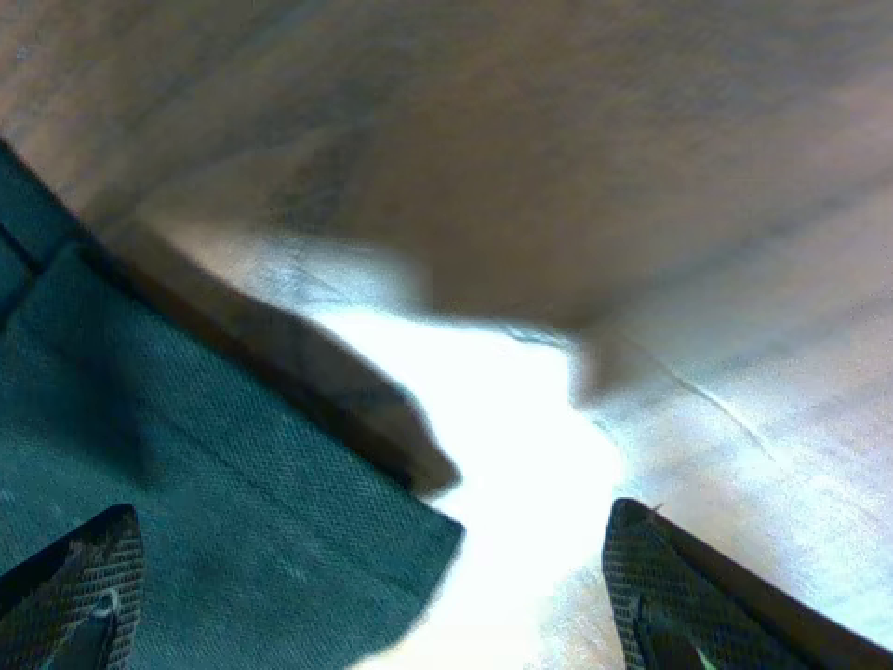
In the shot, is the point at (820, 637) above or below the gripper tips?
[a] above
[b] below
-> b
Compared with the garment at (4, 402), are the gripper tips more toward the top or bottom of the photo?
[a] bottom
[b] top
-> a
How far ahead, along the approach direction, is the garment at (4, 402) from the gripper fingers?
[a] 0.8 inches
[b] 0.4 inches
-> a
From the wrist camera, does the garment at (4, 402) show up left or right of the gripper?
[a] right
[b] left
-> b
